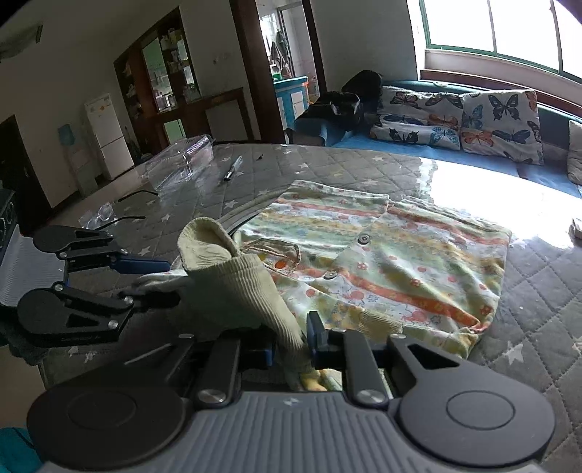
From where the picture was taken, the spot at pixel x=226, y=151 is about 722 mm away.
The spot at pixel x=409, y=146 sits 1377 mm from the camera.
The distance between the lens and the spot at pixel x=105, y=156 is 3361 mm.
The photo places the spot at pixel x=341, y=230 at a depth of 332 mm.
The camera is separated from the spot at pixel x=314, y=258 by 294 mm.
